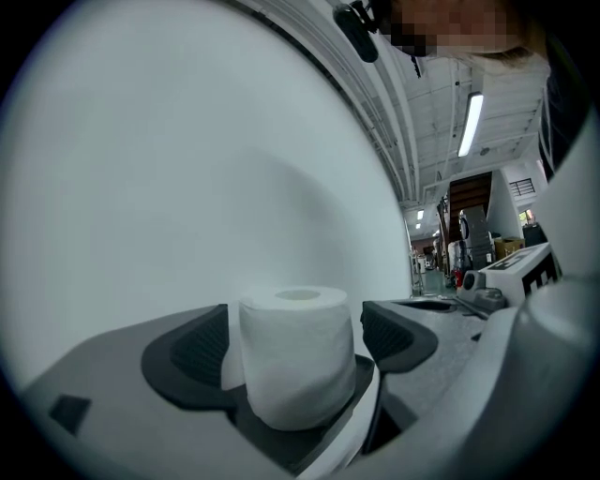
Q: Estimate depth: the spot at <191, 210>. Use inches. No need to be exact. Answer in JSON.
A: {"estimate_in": 4}
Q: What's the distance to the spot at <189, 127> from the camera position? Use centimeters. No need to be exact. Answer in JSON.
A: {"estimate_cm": 11}
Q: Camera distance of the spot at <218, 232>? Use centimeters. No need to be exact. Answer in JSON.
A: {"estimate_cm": 12}
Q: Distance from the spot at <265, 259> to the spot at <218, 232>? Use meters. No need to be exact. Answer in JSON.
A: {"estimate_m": 0.06}
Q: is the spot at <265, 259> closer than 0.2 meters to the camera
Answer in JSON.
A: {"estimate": true}
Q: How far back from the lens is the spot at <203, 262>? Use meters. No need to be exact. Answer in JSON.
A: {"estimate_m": 0.11}
